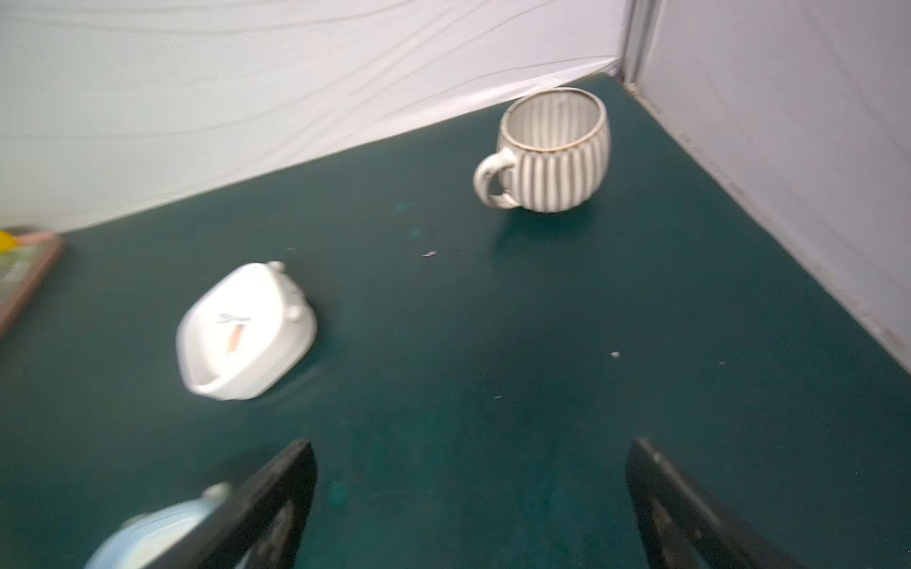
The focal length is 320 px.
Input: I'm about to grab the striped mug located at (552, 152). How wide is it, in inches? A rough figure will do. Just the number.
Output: 4
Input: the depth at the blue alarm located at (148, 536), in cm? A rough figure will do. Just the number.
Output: 20
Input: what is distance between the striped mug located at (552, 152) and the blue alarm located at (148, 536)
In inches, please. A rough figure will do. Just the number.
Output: 15
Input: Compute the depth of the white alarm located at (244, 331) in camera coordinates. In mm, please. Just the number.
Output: 274
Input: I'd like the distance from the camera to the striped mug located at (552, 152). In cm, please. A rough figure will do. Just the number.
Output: 27
